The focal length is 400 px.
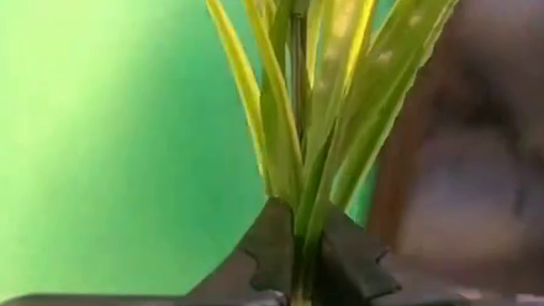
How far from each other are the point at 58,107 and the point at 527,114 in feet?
0.863

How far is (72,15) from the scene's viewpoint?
0.158 m

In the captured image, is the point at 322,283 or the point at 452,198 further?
the point at 452,198

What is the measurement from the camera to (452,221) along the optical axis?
24.0cm

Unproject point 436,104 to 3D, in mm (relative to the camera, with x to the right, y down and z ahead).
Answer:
(93, -28, 231)

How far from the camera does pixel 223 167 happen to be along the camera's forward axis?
0.182m

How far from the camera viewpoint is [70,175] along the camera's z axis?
0.526 feet

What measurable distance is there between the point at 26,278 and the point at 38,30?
0.102 metres

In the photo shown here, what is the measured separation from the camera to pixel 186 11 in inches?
6.84

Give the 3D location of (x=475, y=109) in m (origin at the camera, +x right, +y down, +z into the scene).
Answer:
(0.119, -0.026, 0.241)

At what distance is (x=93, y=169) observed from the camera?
0.163 metres

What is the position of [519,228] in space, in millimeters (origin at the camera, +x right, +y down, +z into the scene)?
(154, 47, 257)

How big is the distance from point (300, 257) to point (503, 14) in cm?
23.1

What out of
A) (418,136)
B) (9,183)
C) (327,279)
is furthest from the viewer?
(418,136)

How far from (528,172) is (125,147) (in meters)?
0.240

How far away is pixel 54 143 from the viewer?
159 millimetres

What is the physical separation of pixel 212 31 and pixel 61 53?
65 mm

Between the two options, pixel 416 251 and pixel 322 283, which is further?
pixel 416 251

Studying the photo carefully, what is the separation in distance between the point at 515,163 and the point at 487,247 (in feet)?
0.178

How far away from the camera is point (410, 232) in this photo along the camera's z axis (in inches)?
8.99

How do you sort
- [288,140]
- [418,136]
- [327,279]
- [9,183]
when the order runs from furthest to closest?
[418,136] → [9,183] → [288,140] → [327,279]

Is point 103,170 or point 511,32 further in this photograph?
point 511,32

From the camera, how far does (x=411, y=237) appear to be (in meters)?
0.229
